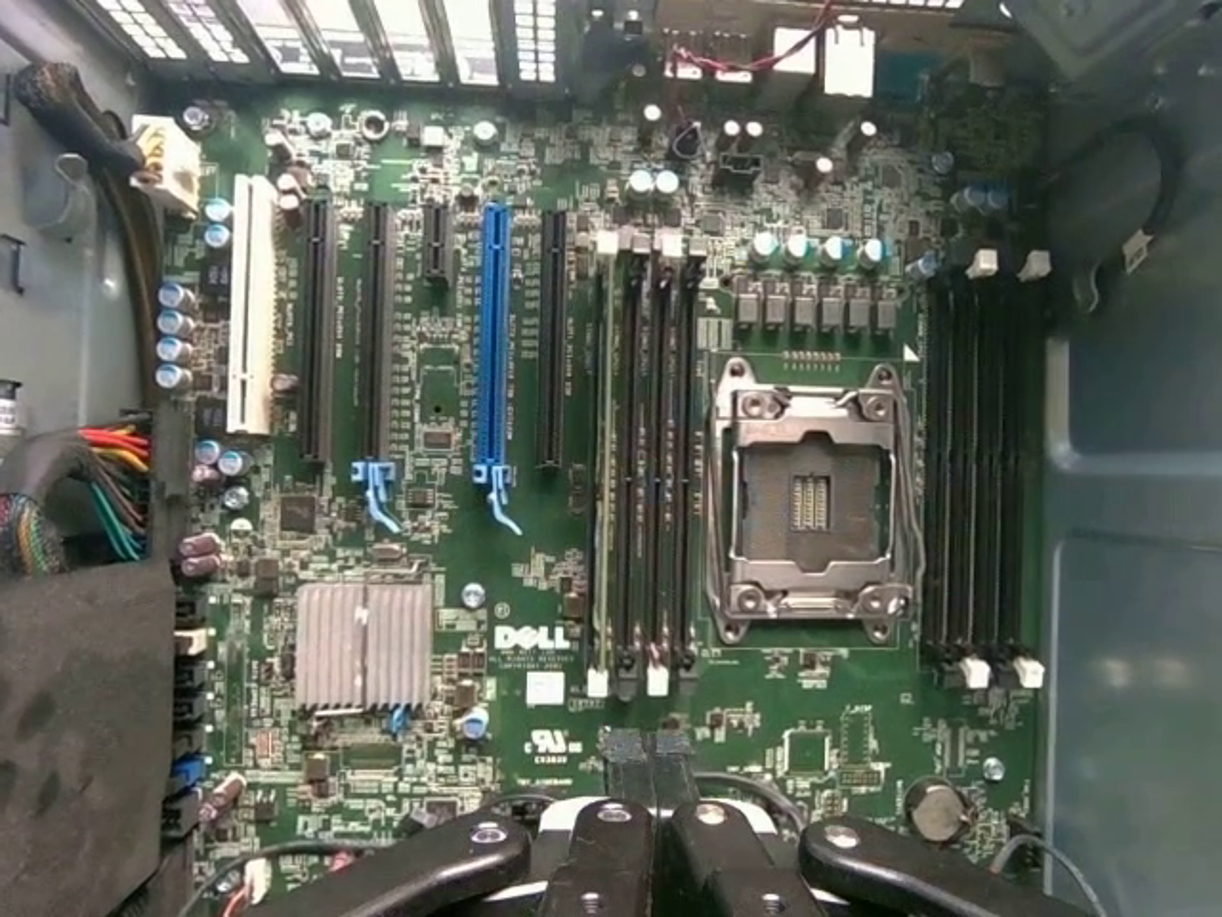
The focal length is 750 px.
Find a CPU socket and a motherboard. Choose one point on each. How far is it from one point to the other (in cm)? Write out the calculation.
CPU socket: pixel (804, 503), depth ≈ 27.6 cm
Motherboard: pixel (478, 575), depth ≈ 26.8 cm
Difference in the image plane ≈ 12.1 cm
Depth difference = 27.6 - 26.8 = 0.8 cm
Straight-line distance = √(difference in the image plane² + depth difference²) = √(12.1² + 0.8²) = 12.1 cm
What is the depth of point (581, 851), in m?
0.088
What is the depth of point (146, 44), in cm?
24.0
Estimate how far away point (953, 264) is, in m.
0.265
